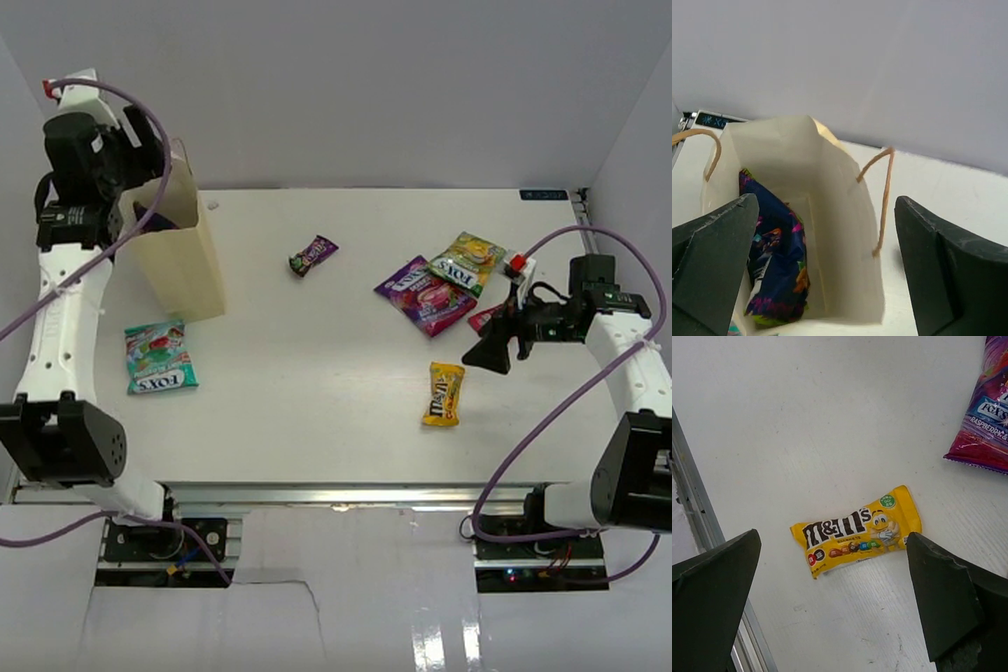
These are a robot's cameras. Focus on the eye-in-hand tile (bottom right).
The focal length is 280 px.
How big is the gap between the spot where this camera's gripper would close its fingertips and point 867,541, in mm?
127

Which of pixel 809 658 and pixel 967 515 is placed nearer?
pixel 967 515

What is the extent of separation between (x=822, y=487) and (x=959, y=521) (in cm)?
15.4

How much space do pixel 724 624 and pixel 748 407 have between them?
34.4cm

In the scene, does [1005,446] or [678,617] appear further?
[1005,446]

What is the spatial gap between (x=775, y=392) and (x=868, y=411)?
0.456ft

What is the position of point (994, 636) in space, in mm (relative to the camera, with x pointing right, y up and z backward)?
(37, -31, -63)

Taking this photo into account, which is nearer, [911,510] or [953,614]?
[953,614]

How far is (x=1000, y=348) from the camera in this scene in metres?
0.254

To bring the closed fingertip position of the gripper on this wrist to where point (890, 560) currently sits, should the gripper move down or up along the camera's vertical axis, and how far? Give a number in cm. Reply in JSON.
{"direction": "down", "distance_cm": 3.9}

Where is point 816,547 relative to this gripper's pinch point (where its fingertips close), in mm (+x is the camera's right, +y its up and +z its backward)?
(-20, -26, -131)

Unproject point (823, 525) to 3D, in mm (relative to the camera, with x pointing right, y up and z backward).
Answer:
(-17, -22, -279)

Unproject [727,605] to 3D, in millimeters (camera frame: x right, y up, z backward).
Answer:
(-45, -41, -109)

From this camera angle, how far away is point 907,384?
0.307 metres

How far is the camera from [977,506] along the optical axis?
261 millimetres

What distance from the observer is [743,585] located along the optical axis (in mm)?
125

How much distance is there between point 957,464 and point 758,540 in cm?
21.3

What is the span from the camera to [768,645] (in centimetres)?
31.5

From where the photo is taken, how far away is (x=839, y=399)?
13.20 inches

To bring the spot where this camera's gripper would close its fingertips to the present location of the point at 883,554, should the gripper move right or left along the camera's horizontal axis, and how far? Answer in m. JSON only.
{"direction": "right", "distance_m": 0.049}

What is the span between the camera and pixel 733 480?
37.4 centimetres

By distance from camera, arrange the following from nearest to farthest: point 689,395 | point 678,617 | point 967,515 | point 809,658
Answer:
point 678,617, point 967,515, point 809,658, point 689,395

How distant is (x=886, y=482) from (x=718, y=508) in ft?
0.761

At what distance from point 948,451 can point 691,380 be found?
0.408 meters

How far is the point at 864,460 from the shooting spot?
31.1 cm

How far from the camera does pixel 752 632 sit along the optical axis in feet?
1.071

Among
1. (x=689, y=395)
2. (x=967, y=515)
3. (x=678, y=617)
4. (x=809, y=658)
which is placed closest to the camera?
(x=678, y=617)
